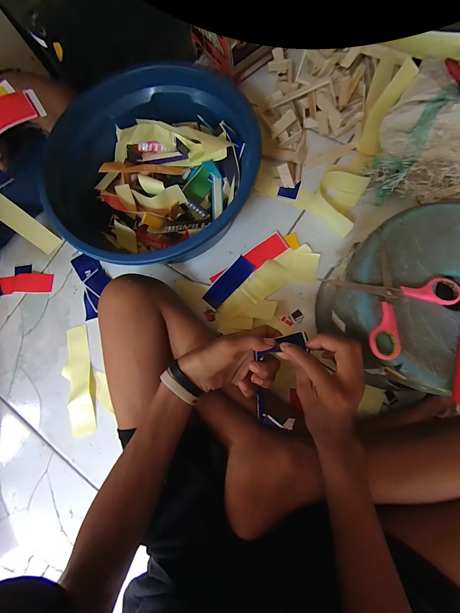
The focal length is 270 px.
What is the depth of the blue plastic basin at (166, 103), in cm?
47.8
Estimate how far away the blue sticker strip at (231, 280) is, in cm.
50.3
